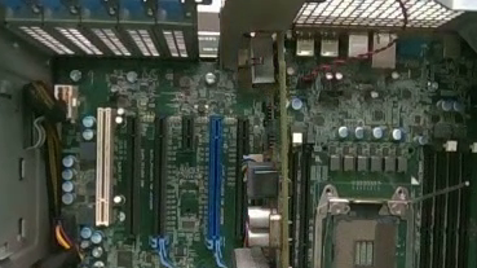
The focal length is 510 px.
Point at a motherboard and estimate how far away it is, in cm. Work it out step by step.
Location: (171, 175)
Opposite edges: (62, 204), (473, 204)
Size in pixels = 473 - 62 = 411 px
Real size ~ 31.3 cm
Depth = focal length * real size / size in pixels = 510 * 31.3 / 411 = 38.8 cm
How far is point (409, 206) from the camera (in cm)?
38.9
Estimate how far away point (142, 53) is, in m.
0.359
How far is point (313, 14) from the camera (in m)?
0.319
